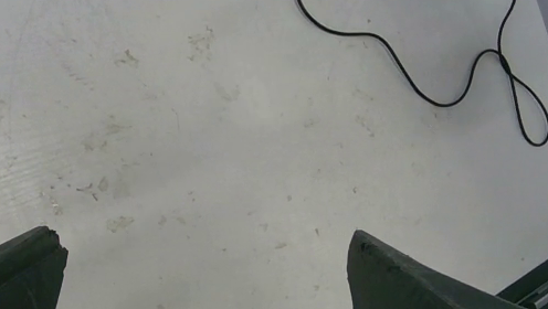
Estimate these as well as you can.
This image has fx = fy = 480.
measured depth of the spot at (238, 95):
43.4 cm
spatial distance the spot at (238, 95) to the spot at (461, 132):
28.8 cm
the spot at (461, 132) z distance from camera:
58.0 cm
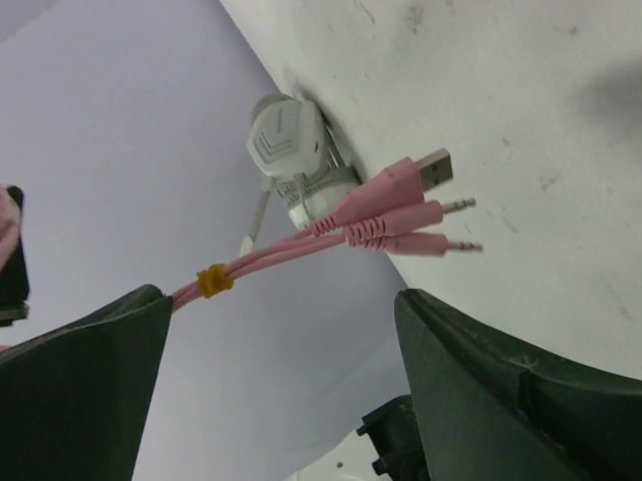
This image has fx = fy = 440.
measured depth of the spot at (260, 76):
70.6 cm
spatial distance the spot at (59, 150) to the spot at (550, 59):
74.0 cm
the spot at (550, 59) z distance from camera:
15.3 cm
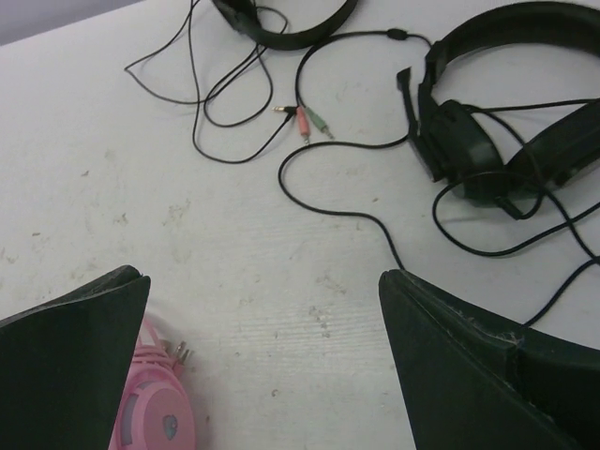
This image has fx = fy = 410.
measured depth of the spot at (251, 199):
40.1 cm
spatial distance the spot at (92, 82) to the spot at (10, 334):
55.4 cm
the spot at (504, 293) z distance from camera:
31.3 cm
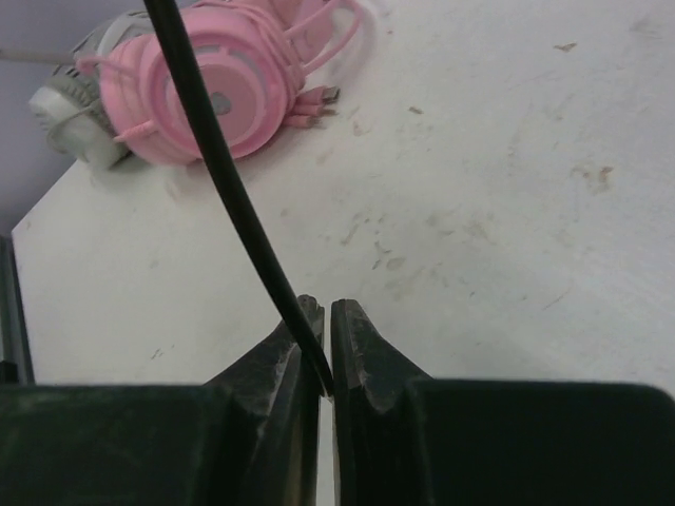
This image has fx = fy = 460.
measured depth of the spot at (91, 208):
47.4 cm
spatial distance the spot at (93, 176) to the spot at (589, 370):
51.5 cm
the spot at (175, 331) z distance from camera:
31.3 cm
